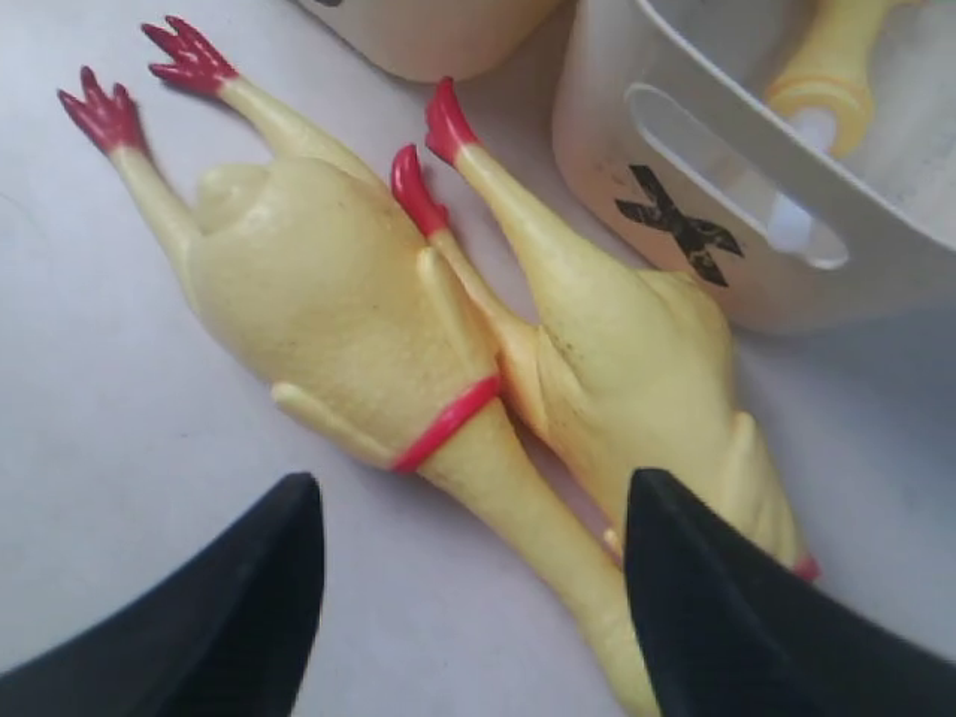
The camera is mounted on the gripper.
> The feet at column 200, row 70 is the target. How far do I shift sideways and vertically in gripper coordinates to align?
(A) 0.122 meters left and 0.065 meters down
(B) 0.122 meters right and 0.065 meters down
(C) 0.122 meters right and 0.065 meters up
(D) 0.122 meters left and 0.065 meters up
D
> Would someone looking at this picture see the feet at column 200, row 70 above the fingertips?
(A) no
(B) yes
B
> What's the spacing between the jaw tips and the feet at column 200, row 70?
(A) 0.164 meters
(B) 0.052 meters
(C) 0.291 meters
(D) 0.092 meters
C
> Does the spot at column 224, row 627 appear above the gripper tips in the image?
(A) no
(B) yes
A
